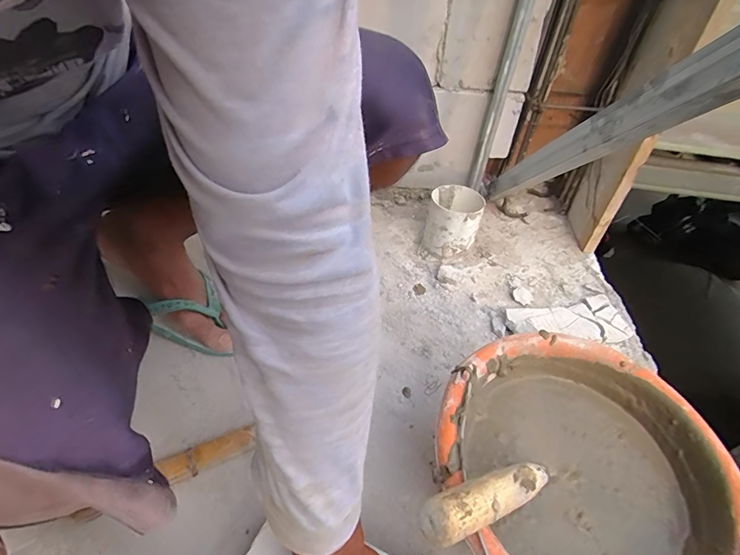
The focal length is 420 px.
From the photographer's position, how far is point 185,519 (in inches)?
17.58

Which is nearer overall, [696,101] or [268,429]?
[268,429]

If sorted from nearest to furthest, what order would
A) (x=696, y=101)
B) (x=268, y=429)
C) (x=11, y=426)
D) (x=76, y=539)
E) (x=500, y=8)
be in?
(x=11, y=426), (x=268, y=429), (x=696, y=101), (x=76, y=539), (x=500, y=8)

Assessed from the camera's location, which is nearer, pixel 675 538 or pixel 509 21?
pixel 675 538

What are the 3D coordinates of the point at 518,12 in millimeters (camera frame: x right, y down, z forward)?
(215, -383, 607)

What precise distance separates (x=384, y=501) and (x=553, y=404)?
219mm

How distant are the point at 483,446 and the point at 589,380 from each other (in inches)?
5.75

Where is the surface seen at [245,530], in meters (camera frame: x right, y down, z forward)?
(-0.132, 0.267, 0.445)

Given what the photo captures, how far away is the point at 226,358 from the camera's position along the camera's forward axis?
1.960 ft

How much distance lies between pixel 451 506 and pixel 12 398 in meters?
0.251

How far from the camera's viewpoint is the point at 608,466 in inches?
15.70

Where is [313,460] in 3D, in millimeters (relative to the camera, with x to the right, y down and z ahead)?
(-36, 117, 267)

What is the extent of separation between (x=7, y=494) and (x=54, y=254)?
0.128 m

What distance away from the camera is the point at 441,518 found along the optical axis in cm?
27.0

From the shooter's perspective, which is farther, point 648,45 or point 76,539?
point 648,45

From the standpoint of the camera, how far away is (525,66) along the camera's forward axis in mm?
666

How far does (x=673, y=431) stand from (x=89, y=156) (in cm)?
57.1

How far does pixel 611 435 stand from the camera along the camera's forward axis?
42.2 centimetres

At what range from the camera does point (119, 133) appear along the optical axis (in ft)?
1.171

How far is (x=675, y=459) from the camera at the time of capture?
1.294 ft

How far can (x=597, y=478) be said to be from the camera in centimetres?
39.1

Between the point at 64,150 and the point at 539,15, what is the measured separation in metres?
0.635

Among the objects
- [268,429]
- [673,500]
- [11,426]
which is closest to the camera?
[11,426]
